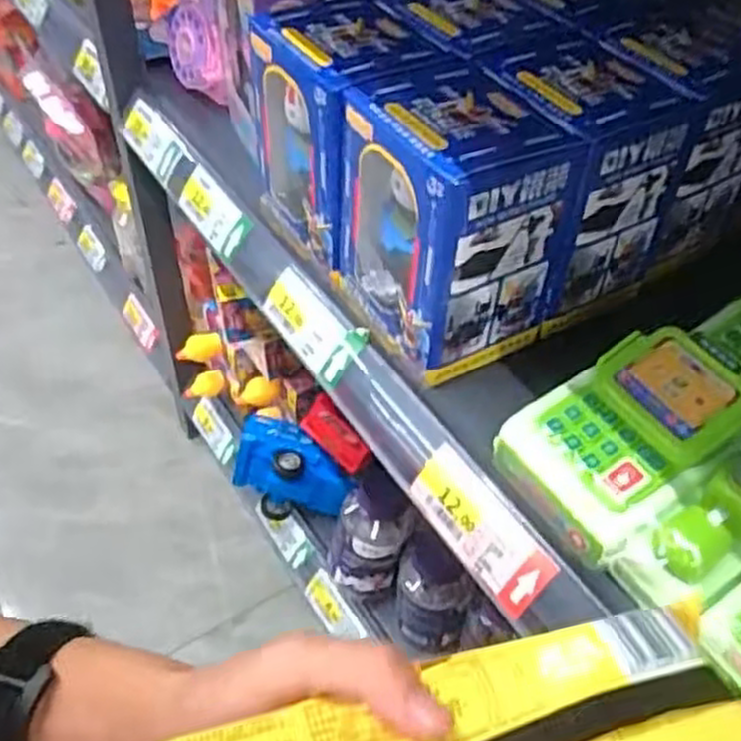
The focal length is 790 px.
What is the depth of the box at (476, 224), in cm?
45.0
